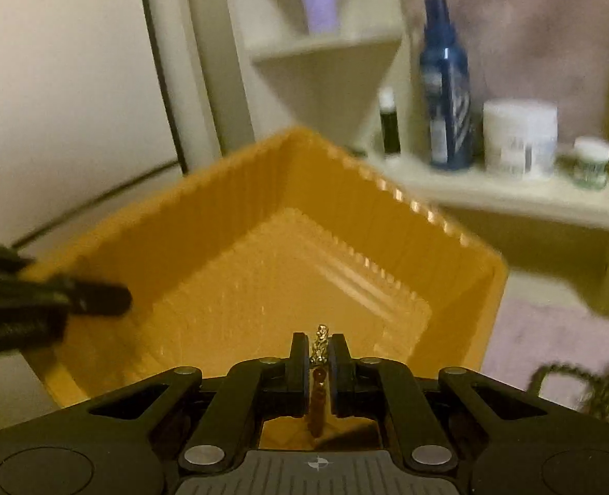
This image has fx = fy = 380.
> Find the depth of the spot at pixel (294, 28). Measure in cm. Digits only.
37.1
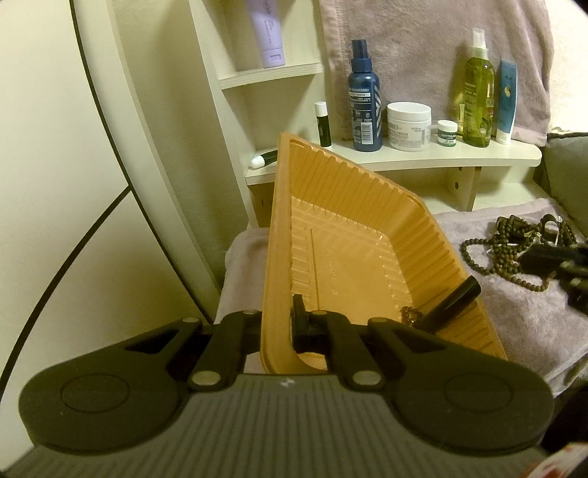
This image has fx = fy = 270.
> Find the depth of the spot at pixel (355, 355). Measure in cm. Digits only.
6.9
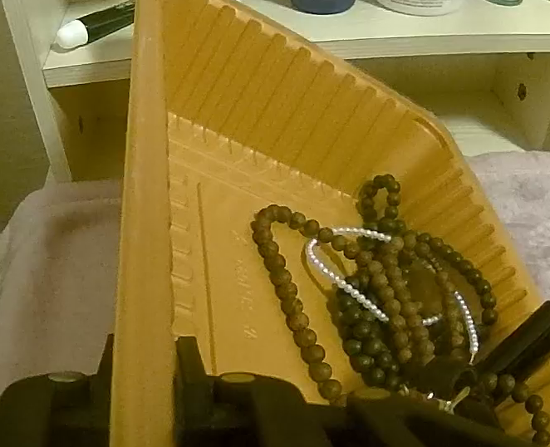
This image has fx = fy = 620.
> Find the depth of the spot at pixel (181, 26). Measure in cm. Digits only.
28.9
